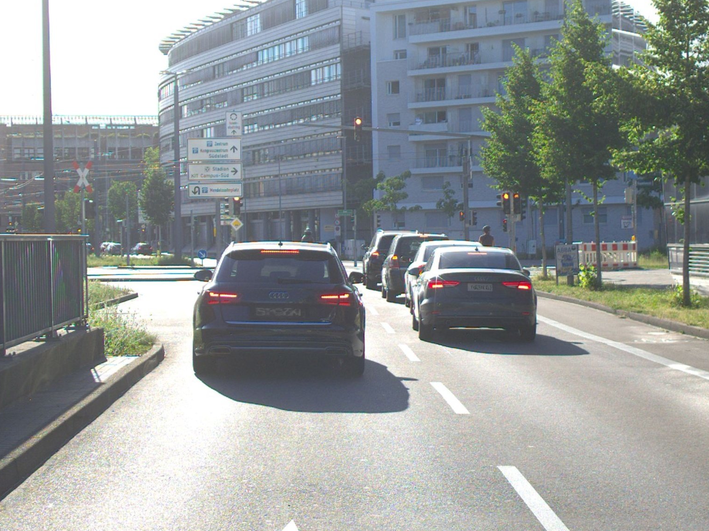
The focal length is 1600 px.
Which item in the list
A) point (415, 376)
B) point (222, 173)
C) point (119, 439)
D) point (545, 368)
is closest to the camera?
point (119, 439)

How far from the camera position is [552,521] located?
8.81m

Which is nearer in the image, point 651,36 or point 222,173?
point 651,36

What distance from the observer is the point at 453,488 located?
989 centimetres

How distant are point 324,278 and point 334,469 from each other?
5.55 metres

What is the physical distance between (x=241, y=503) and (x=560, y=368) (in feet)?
33.9

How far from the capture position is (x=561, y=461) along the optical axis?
11075 mm

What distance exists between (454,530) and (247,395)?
679 centimetres

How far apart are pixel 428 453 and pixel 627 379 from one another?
22.1 ft

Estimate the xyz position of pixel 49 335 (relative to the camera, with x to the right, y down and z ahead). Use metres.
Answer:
(-2.81, 0.65, 14.65)

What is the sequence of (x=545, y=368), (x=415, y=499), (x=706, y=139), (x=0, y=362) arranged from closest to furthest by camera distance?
(x=415, y=499) < (x=0, y=362) < (x=545, y=368) < (x=706, y=139)

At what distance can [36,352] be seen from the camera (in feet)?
46.4

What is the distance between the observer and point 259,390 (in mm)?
15634

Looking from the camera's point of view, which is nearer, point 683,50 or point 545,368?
point 545,368

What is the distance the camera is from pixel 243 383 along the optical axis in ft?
53.9

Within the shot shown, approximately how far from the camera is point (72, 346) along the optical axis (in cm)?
1505

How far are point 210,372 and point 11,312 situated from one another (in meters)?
4.09

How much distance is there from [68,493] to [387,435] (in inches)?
136

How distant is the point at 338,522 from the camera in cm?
864

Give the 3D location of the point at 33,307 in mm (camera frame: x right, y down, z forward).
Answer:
(-2792, 364, 13842)

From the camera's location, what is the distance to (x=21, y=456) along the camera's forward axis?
9.96 metres

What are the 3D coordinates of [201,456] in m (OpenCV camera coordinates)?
(-1.06, 1.32, 11.05)

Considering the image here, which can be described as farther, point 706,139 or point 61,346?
point 706,139
